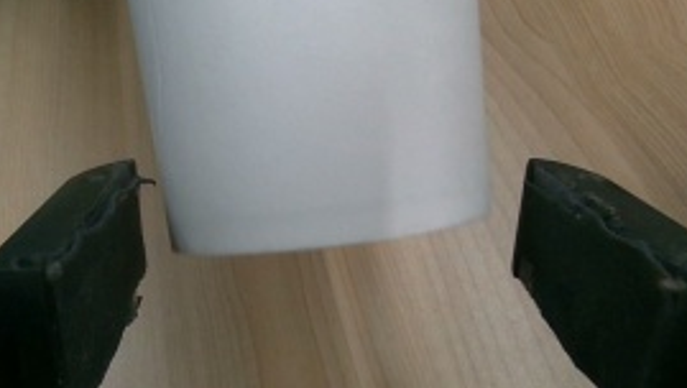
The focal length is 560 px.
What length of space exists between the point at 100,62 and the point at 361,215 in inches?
7.66

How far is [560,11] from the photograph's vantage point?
0.786ft

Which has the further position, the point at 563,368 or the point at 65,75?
the point at 65,75

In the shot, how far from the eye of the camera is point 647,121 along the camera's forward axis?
0.694 ft

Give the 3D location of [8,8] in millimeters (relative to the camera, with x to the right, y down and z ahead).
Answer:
(-170, -94, 260)

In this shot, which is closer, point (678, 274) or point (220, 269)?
point (678, 274)

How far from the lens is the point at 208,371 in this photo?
173 mm

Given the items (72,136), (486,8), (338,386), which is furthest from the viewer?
(486,8)

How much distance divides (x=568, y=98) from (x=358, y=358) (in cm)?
12.6

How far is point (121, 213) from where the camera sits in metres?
0.081

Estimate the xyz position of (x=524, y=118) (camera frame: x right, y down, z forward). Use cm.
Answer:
(6.7, -2.8, 21.5)

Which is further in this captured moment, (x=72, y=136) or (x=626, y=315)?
(x=72, y=136)

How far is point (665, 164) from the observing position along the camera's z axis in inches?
7.98

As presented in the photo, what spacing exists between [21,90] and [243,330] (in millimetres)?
154

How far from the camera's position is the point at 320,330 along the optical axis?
179 millimetres

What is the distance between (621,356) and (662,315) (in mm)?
10

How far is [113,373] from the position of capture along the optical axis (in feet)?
0.570

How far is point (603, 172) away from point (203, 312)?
5.73 inches

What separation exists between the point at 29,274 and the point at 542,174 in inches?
2.98

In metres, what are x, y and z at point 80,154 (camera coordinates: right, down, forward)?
(-0.107, -0.016, 0.215)

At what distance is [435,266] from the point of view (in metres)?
0.188

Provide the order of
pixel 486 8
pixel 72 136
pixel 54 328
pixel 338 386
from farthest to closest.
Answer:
pixel 486 8 > pixel 72 136 > pixel 338 386 > pixel 54 328

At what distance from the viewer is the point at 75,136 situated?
0.720 ft
